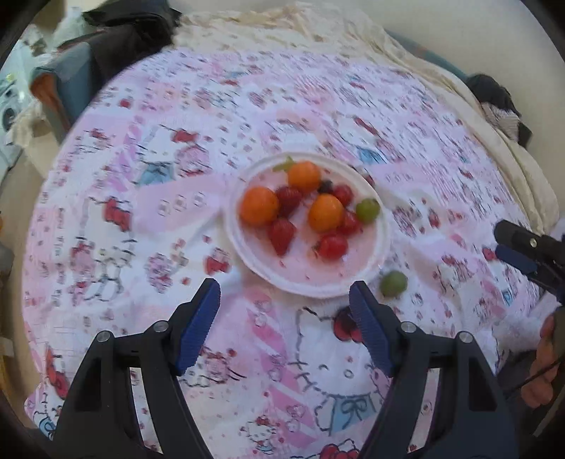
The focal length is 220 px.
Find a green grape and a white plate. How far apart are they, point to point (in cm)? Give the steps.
Green grape: pixel (367, 210), depth ≈ 25.1 cm
White plate: pixel (380, 247), depth ≈ 24.1 cm
Gap across the image ≈ 4.6 cm
Depth gap = 25.1 - 24.1 = 1.0 cm
Total distance = √(gap across the image² + depth gap²) = √(4.6² + 1.0²) = 4.7 cm
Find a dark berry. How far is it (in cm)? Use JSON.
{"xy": [327, 185], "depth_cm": 27.8}
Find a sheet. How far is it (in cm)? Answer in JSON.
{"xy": [177, 212], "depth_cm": 22.6}
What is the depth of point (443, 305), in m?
0.215
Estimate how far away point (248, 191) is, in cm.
22.7
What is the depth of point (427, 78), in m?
0.628
